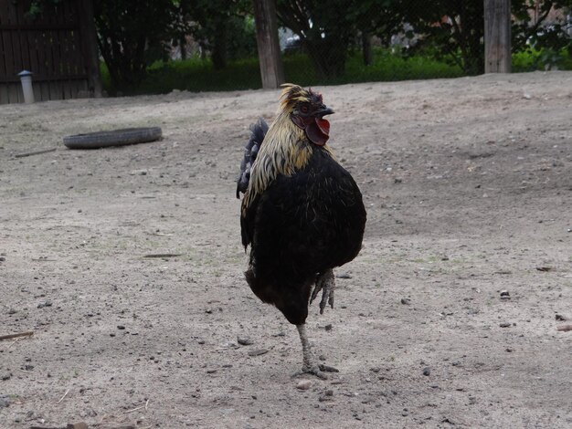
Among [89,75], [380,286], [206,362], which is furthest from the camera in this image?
[89,75]

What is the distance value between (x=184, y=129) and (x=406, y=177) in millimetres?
4569

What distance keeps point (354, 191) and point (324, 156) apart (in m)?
0.23

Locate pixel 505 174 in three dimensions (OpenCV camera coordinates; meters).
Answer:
(2.28, -0.41, 8.83)

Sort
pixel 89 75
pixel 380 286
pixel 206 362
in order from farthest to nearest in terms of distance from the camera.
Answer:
pixel 89 75 → pixel 380 286 → pixel 206 362

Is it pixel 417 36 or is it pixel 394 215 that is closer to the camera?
pixel 394 215

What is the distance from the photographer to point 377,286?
5879mm

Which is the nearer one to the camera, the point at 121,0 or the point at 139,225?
the point at 139,225

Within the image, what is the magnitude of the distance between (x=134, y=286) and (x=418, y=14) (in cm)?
1072

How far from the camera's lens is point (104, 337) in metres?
4.99

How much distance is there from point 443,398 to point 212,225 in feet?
13.7

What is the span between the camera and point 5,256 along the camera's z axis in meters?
6.70

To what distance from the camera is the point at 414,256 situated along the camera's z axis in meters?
6.64

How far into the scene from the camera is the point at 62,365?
4594mm

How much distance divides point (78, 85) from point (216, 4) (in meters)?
3.80

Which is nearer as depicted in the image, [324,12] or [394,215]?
[394,215]

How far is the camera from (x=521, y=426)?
3695mm

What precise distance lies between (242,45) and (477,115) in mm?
10236

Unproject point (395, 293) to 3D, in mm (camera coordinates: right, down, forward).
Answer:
(732, 530, 5703)

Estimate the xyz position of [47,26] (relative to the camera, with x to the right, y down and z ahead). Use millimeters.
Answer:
(-5149, -4046, 18344)

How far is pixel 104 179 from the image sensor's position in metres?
10.3

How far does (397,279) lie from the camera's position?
6016mm

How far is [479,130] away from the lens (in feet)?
33.4
